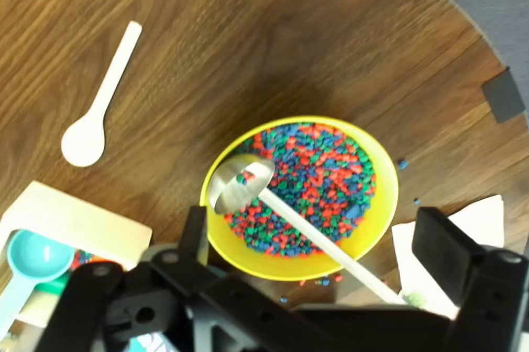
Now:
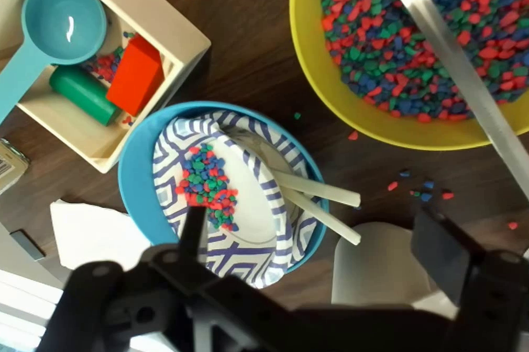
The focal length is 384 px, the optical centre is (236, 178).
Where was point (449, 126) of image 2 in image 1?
[320, 258]
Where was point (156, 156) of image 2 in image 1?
hidden
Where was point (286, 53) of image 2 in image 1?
hidden
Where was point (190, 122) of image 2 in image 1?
hidden
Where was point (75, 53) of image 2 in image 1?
[55, 269]
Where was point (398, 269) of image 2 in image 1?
hidden
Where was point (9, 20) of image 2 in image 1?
out of view
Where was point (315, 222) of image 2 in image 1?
hidden
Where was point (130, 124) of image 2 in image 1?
hidden
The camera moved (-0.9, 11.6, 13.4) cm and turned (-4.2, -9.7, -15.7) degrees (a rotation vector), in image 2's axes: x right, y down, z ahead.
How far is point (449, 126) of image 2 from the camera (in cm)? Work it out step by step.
In image 1: (320, 258)
Lens distortion: small
Corrected for the turn = (320, 258) rotated by (4.2, 9.7, 15.7) degrees = (366, 262)
Shift in y = 262 − 126 = 136 px
Pixels from centre = 262 − 178 = 84 px
Depth = (focal length × move down − pixels from centre × move ahead) / shift = (384 × 11.6 − 84 × 13.4) / 136 = (4454.4 − 1125.6) / 136 = 3328.8 / 136 = 24.5 cm
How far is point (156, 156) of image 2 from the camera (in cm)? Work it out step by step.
In image 1: hidden, so can't triangulate
Depth ≈ 33.3 cm
